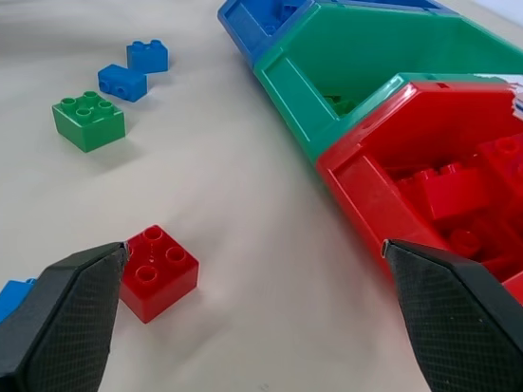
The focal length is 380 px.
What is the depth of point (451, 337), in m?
0.073
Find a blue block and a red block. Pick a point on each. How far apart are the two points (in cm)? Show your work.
Blue block: at (124, 83), depth ≈ 27.4 cm
Red block: at (160, 272), depth ≈ 16.1 cm
Gap across the image ≈ 13.5 cm
Depth gap = 27.4 - 16.1 = 11.3 cm
Total distance = √(gap across the image² + depth gap²) = √(13.5² + 11.3²) = 17.6 cm
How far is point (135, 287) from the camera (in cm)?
15.5
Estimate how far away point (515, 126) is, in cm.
22.7
